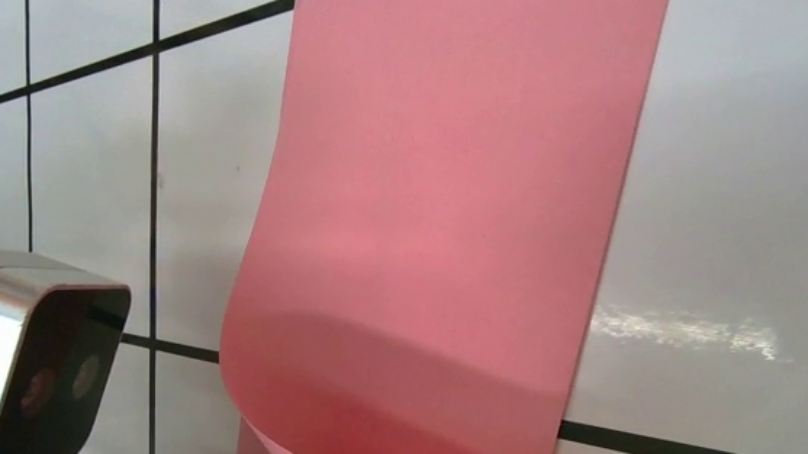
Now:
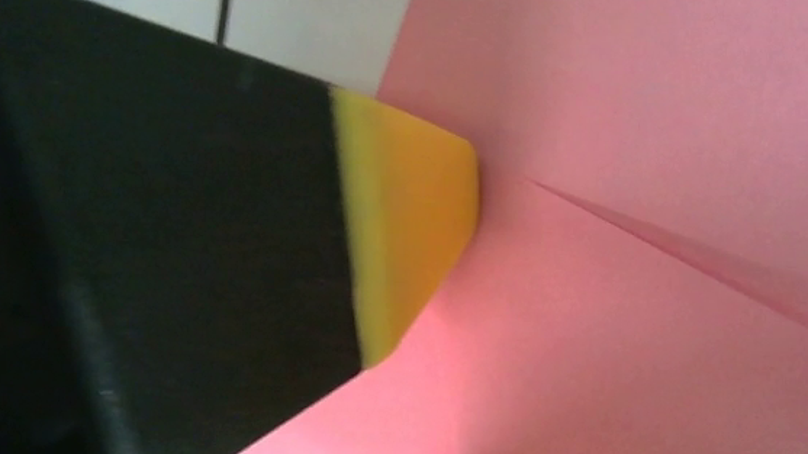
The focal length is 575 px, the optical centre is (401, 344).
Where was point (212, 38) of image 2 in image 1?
[149, 250]
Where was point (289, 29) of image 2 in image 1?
[192, 240]
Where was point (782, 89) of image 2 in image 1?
[438, 247]
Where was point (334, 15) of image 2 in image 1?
[216, 229]
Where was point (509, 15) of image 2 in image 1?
[306, 220]
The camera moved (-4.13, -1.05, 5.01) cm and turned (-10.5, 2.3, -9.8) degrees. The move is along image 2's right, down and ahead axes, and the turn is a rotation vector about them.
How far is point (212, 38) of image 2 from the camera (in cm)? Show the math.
In image 1: (149, 250)
Lens distortion: small
Corrected for the turn = (149, 250) rotated by (10.5, -2.3, 9.8) degrees = (137, 87)
Disparity in x = 137 - 212 = -75 px
Pixels from centre = 137 - 401 = -264 px
Depth = (focal length · move right - pixels from centre · move ahead) / disparity = (575 · (-4.13) - (-264) · 5.01) / (-75) = (-2374.75 - (-1322.64)) / (-75) = -1052.11 / (-75) = 14.0 cm
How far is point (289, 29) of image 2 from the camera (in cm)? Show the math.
In image 1: (192, 240)
Lens distortion: small
Corrected for the turn = (192, 240) rotated by (10.5, -2.3, 9.8) degrees = (184, 84)
Disparity in x = 184 - 289 = -105 px
Pixels from centre = 184 - 401 = -217 px
Depth = (focal length · move right - pixels from centre · move ahead) / disparity = (575 · (-4.13) - (-217) · 5.01) / (-105) = (-2374.75 - (-1087.17)) / (-105) = -1287.58 / (-105) = 12.3 cm
